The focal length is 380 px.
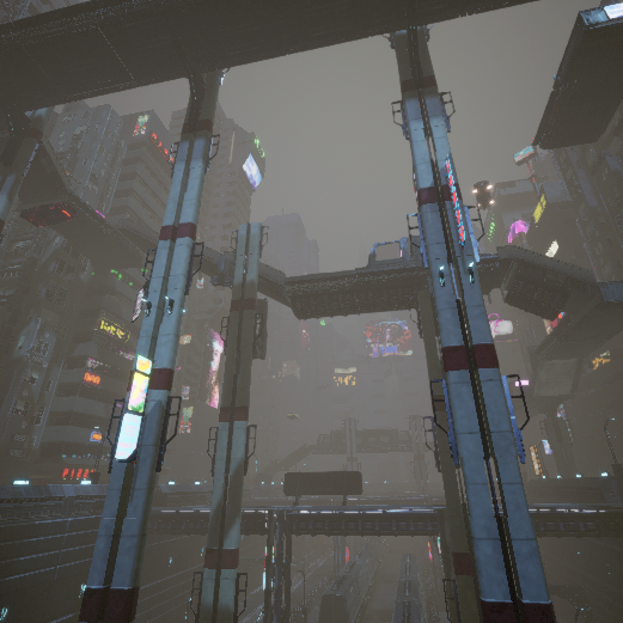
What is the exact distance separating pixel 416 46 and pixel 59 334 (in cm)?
4494

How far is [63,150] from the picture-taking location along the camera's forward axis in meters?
50.2

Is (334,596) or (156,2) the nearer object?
(156,2)

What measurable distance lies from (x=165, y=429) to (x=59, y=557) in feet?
58.5

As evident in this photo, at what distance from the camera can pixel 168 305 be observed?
21191mm

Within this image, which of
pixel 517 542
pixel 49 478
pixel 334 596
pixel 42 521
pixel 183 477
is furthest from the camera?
pixel 183 477

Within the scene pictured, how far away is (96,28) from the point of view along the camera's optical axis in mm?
25104

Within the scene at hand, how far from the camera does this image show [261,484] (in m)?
67.7

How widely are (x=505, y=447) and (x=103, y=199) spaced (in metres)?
55.4

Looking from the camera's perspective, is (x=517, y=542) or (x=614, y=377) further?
(x=614, y=377)

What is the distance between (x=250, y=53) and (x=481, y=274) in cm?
2422

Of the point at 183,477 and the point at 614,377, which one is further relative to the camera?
the point at 183,477

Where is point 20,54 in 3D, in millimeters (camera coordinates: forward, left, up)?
(26801, 20312, 18085)

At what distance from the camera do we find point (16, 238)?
43225mm

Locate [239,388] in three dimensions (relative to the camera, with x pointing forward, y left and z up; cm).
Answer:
(2988, 545, -579)

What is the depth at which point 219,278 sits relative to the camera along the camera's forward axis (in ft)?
117

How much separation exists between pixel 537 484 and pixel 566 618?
13.2 metres

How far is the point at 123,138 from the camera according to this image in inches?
2248

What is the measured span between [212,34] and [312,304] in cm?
2121

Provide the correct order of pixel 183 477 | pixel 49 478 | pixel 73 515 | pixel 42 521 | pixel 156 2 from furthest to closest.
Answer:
pixel 183 477 > pixel 49 478 > pixel 73 515 > pixel 42 521 > pixel 156 2

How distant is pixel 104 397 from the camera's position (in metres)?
46.2

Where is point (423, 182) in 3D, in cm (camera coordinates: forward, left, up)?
(2050, -619, 713)

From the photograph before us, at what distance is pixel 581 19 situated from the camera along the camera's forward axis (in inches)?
949
